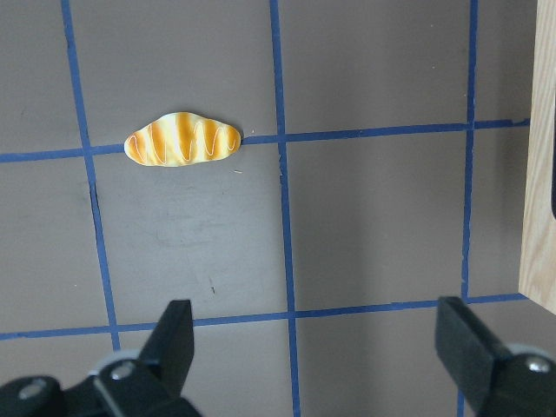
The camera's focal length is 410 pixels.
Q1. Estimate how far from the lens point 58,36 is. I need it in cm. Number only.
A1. 46.8

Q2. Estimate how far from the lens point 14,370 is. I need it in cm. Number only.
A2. 54.9

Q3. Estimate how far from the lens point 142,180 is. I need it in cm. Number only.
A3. 50.6

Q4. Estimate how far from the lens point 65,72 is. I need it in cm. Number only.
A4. 47.6

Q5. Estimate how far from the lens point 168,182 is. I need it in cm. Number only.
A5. 50.8

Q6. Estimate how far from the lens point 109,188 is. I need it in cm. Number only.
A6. 50.6

